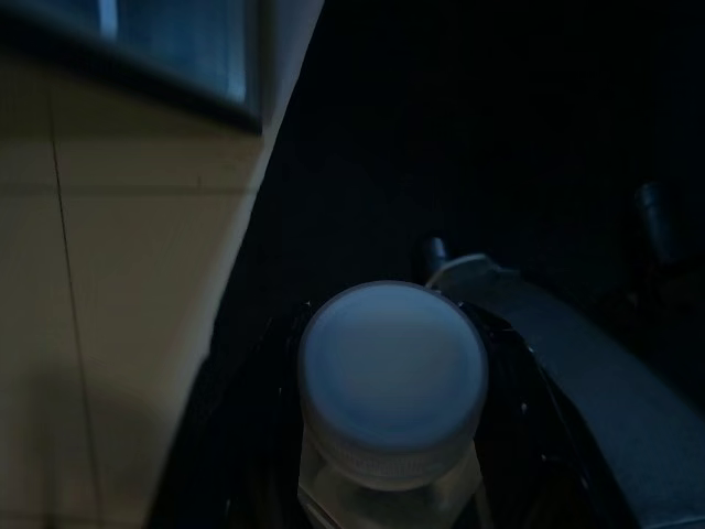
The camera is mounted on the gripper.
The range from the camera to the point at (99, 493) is 82 cm.
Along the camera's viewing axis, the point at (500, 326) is 9 cm out.
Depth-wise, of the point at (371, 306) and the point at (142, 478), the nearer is the point at (371, 306).
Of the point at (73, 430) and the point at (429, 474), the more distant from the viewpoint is the point at (73, 430).
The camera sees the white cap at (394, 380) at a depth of 8 cm.
